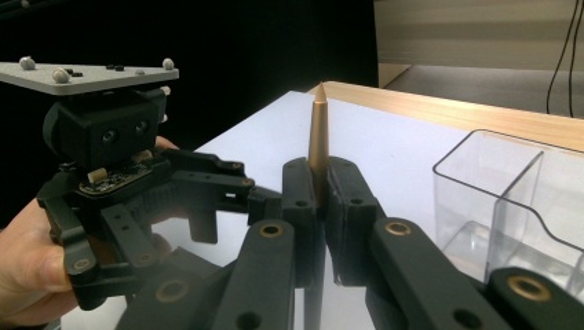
Am I right that pixel (376,24) is closer to the camera than pixel (263,158), or not? Return a boolean.
False
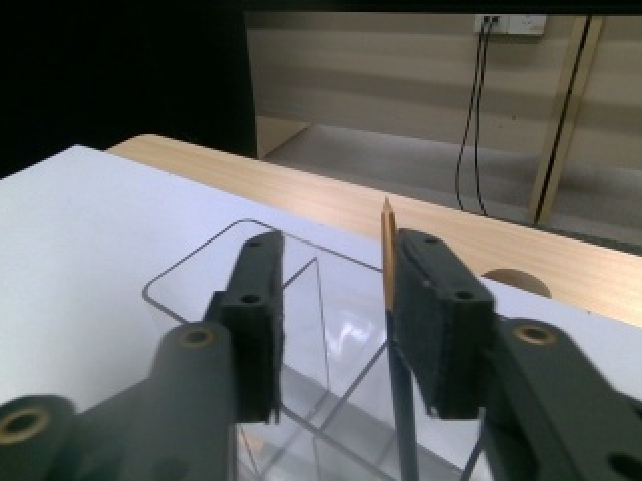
Am I right that pixel (35,299) is closer to the camera than pixel (626,239), or not? Return a boolean.
True
